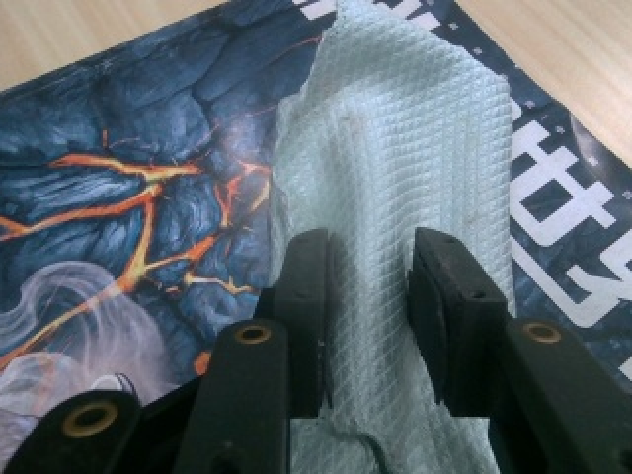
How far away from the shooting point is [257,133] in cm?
13.0

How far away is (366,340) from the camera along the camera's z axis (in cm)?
8.5

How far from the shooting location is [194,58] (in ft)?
0.458

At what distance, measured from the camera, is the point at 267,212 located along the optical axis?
0.379 feet

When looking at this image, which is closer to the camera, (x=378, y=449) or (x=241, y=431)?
(x=241, y=431)

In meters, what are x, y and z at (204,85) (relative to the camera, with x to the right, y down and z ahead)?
(-0.035, -0.047, 0.136)

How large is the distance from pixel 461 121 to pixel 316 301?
0.210 ft

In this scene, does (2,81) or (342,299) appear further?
(2,81)

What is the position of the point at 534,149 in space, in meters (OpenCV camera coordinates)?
(0.069, -0.028, 0.132)

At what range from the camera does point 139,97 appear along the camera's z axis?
0.133 meters

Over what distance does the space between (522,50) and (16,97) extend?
0.175 meters

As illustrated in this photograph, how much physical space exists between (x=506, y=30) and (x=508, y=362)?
151 mm

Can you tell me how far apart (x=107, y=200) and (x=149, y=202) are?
1.1cm

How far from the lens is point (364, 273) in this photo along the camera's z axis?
88mm

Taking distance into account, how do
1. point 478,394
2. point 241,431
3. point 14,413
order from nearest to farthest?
point 241,431 → point 478,394 → point 14,413

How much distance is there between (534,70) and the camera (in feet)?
0.523

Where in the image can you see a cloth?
[407, 149]

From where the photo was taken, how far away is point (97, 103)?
131mm
